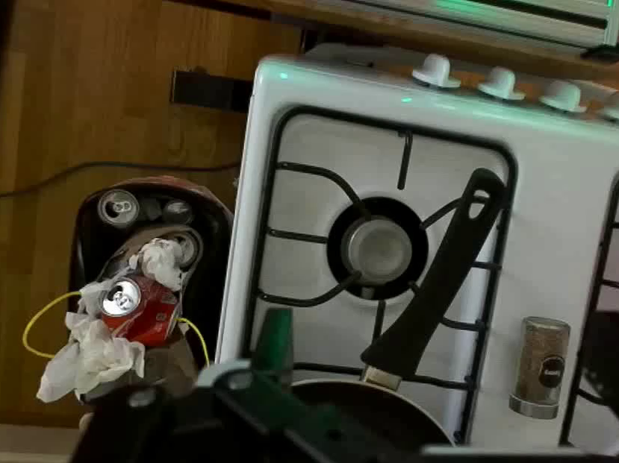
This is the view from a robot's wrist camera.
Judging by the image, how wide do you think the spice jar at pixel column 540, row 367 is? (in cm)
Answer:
4.2
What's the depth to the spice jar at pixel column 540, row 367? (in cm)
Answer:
52.7
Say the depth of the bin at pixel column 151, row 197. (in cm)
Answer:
89.1
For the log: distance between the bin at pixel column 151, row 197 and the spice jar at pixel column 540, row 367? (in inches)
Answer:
25.6
